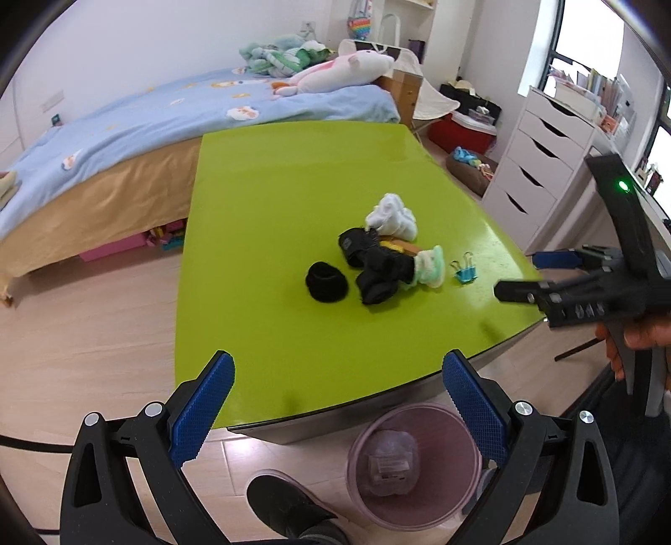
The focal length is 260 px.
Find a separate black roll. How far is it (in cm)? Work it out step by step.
Location: (326, 281)
Endpoints: (307, 274), (347, 294)
Apparent size = √((347 - 307)² + (294 - 274)²) = 45 px
True size ≈ 4.0 cm
Distance = focal length · true size / apparent size = 260 · 4.0 / 45 = 23.1 cm
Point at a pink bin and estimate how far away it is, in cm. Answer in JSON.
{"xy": [413, 465], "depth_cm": 42.8}
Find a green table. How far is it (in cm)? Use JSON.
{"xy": [293, 201], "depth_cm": 32.1}
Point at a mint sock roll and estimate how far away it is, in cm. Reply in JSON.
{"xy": [430, 266], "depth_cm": 22.8}
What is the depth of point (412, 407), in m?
0.34
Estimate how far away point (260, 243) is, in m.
0.27
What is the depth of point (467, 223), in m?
0.34
